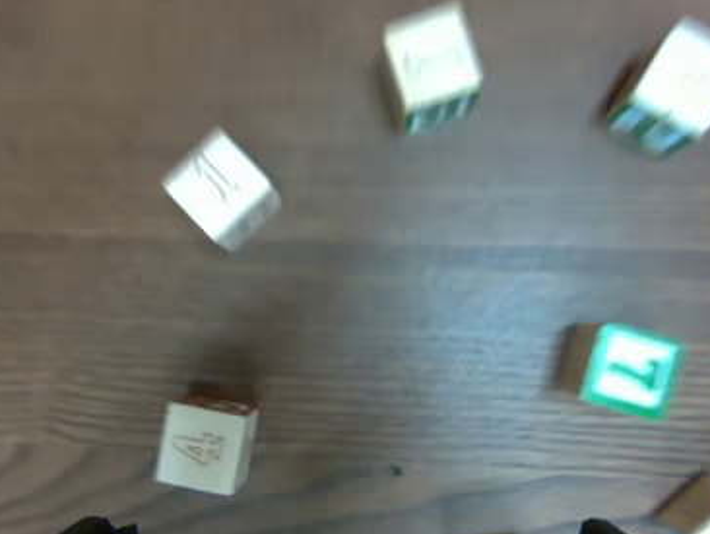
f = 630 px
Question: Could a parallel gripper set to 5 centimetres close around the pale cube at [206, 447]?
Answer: yes

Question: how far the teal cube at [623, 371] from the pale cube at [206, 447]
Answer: 15.3 centimetres

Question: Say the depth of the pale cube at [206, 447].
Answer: 23.3 centimetres

